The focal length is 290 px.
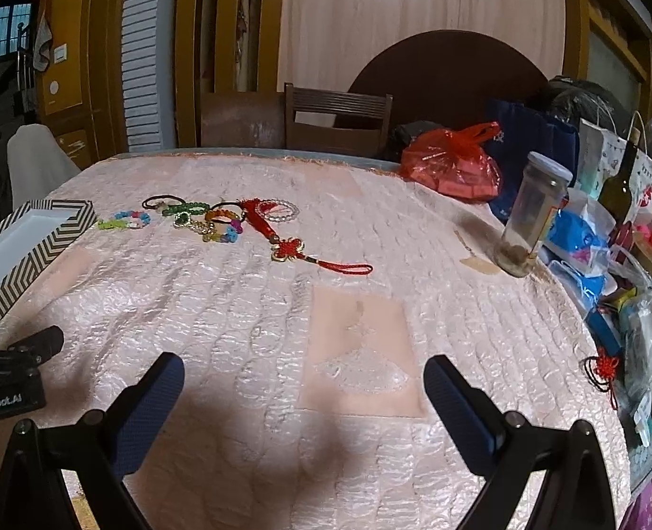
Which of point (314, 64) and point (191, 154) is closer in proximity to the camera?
point (191, 154)

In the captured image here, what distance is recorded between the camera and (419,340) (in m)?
0.255

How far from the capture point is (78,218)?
30.8cm

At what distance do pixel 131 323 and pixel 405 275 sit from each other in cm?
29.7

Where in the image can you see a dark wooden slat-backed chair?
(339, 115)

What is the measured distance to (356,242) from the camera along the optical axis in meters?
0.375

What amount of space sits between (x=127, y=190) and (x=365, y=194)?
1.474ft

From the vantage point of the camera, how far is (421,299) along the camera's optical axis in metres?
0.302

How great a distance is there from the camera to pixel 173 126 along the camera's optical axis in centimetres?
111.5

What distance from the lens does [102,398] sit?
0.516ft

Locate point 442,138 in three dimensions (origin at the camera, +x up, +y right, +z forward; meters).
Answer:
(0.267, 0.250, 0.539)

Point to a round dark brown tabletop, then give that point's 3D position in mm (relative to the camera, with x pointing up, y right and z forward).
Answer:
(452,67), at (818, 546, 921)

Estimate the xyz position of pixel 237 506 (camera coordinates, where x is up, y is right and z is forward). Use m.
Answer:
(-0.148, -0.051, 0.126)

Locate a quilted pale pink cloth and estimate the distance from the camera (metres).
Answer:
(268, 328), 0.247 metres

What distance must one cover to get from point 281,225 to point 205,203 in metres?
0.138

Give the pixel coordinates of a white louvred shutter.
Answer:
[142,58]

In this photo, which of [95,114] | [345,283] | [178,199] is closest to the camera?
[345,283]

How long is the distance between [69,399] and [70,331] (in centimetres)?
8.0

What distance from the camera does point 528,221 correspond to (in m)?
0.332

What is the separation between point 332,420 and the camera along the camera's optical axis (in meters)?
0.186

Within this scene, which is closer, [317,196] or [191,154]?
[317,196]

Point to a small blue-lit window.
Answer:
(7, 30)
